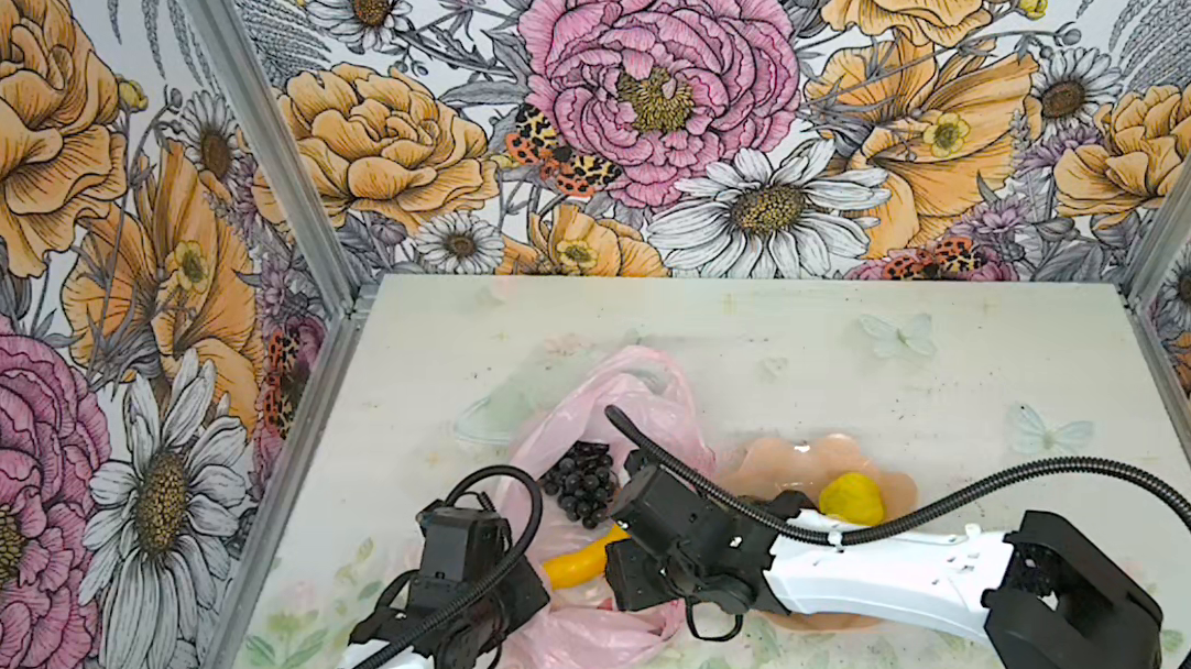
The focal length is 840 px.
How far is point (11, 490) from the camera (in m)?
0.68
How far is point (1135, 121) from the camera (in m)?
1.07
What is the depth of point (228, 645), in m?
0.95
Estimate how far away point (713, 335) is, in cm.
119.5
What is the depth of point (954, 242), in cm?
123.5
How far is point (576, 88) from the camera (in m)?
1.03
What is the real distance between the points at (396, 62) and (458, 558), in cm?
63.3
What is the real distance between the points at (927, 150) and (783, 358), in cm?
33.5
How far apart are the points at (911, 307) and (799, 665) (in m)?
0.57
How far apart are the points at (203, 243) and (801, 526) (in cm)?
75.7
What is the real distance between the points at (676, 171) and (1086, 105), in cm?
52.8
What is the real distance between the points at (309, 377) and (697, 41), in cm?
71.4
